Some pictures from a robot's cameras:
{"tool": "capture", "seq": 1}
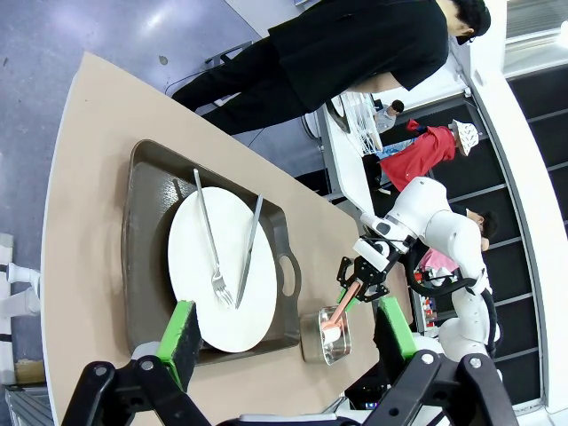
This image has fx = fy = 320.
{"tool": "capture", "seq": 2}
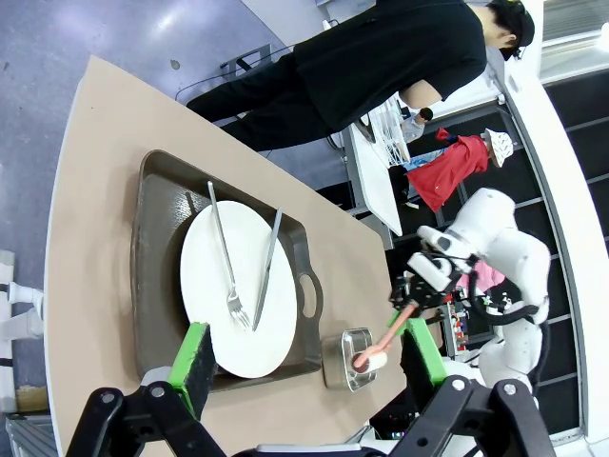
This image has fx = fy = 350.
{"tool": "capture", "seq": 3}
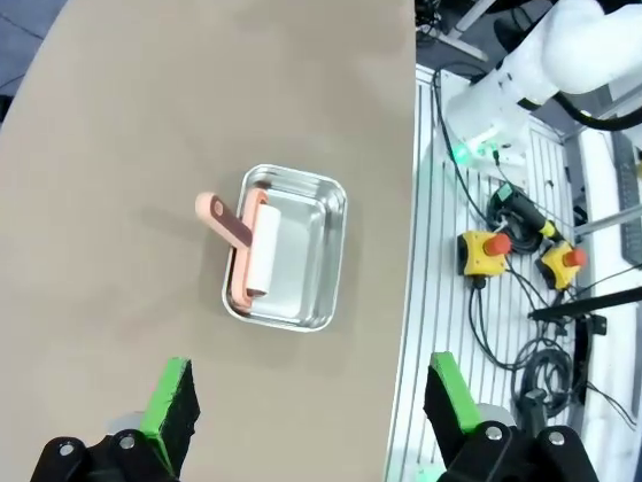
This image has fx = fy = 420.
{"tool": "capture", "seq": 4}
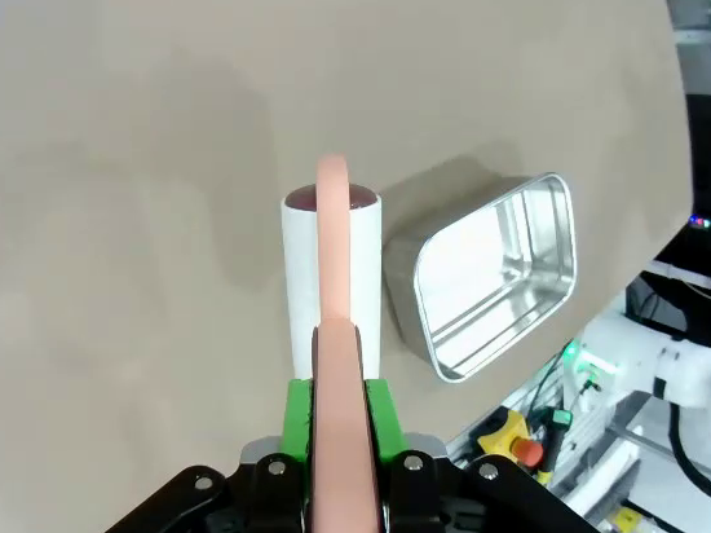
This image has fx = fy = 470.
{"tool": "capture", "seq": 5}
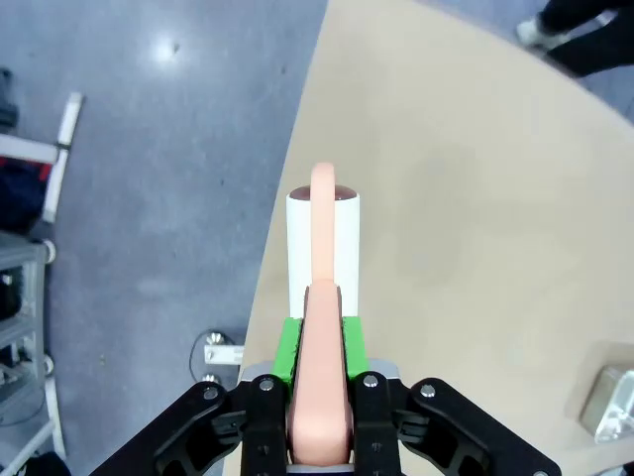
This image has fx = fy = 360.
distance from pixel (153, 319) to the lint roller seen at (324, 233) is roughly 122.9 cm
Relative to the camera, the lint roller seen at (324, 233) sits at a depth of 17.4 cm.
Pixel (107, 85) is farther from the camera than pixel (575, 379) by 70.2 cm.
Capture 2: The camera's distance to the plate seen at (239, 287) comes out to 49.0 cm.
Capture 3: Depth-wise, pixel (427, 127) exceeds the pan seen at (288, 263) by 31.4 cm.
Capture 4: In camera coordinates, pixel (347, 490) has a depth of 9.8 cm.
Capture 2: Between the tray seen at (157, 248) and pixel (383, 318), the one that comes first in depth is the tray seen at (157, 248).
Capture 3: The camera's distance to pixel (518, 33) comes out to 207.1 cm.
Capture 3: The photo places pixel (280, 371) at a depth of 48.3 cm.
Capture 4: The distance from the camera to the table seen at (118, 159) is 25.5 cm.
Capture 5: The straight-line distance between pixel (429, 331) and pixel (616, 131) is 40.0 cm.
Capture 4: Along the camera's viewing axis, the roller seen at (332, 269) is 16.3 cm out.
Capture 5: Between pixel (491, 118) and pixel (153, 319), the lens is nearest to pixel (491, 118).
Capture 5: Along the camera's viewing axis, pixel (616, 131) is 36.7 cm out.
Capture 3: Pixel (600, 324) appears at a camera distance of 80.0 cm.
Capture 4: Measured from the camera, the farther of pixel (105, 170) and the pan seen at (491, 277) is the pan seen at (491, 277).
